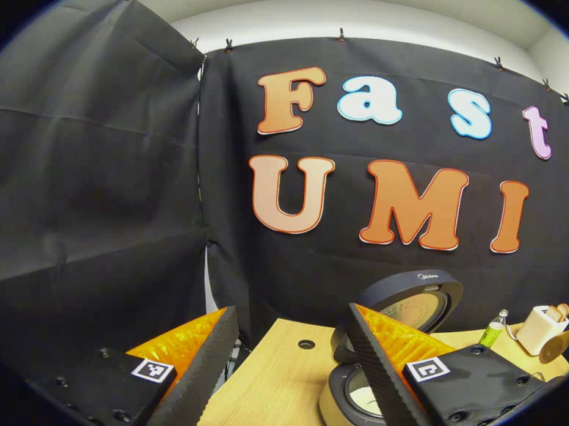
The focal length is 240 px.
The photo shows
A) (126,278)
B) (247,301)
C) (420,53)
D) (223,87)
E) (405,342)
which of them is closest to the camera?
(405,342)

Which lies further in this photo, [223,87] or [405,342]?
[223,87]

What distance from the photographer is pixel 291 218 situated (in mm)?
877

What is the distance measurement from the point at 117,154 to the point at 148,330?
666 millimetres

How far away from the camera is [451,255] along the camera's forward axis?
26.62 inches

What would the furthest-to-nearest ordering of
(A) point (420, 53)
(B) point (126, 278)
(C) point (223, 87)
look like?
1. (C) point (223, 87)
2. (A) point (420, 53)
3. (B) point (126, 278)

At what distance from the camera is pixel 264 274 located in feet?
3.229

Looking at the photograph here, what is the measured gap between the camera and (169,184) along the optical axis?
793 mm

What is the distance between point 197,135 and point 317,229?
69.7 cm

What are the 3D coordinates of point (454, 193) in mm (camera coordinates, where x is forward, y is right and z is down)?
(659, 588, -75)

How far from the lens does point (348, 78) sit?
75.9 centimetres

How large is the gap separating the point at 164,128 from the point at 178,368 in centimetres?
88.9

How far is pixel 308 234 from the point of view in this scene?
0.861 metres

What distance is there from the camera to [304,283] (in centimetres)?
88.9

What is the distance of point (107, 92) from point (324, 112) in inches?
29.92

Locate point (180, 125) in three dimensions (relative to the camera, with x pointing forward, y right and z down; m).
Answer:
(0.834, -0.426, -0.403)

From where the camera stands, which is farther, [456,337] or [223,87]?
[223,87]

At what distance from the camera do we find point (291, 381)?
1.583ft

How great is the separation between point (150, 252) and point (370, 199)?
0.769 m

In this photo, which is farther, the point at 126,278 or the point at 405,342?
the point at 126,278

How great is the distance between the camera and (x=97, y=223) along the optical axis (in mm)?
484

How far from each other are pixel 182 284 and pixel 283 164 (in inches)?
26.53

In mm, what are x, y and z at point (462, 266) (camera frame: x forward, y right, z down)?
(660, 653, 228)
